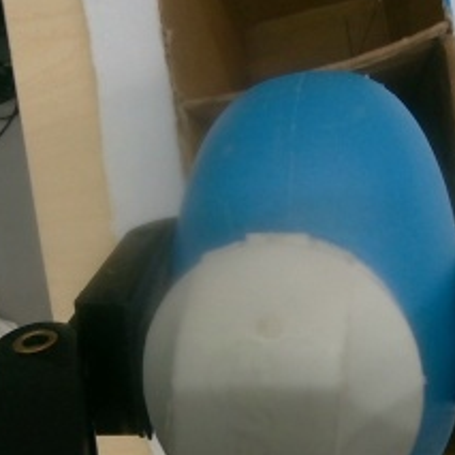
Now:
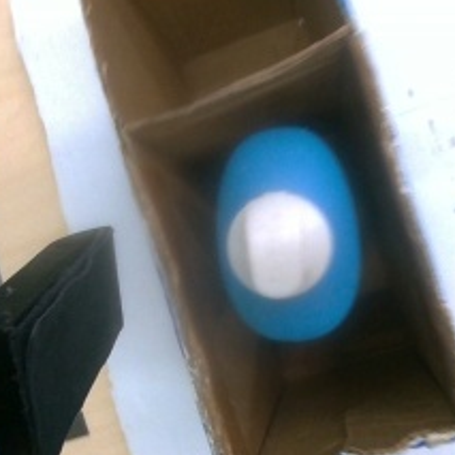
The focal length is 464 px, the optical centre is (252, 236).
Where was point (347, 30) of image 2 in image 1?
[443, 29]
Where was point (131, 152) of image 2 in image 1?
[185, 130]
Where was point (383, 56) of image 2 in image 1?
out of view
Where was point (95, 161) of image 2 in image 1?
[142, 117]
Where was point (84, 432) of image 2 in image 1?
hidden
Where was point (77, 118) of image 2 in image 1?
[131, 70]
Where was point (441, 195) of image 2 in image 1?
out of view
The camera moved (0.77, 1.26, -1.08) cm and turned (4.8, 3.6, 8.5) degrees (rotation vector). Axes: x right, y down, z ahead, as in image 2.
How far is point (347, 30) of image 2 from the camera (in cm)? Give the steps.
In image 1: (443, 29)
Lens distortion: small
Without the rotation = (443, 29) rotated by (-4.8, -3.6, -8.5) degrees = (376, 56)
Shift in x = 376 - 347 = 29 px
Pixels from centre = 376 - 252 = 124 px
Depth = (focal length · move right - pixels from centre · move ahead) / shift = (464 · 0.77 - 124 · (-1.08)) / 29 = (357.28 - (-133.92)) / 29 = 491.2 / 29 = 16.9 cm
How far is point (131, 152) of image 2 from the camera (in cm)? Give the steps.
In image 1: (185, 130)
Lens distortion: small
Without the rotation = (185, 130) rotated by (-4.8, -3.6, -8.5) degrees = (144, 182)
Shift in y = 182 - 152 = 30 px
Pixels from centre = 182 - 236 = -54 px
Depth = (focal length · move down - pixels from centre · move ahead) / shift = (464 · 1.26 - (-54) · (-1.08)) / 30 = (584.64 - 58.32) / 30 = 526.32 / 30 = 17.5 cm
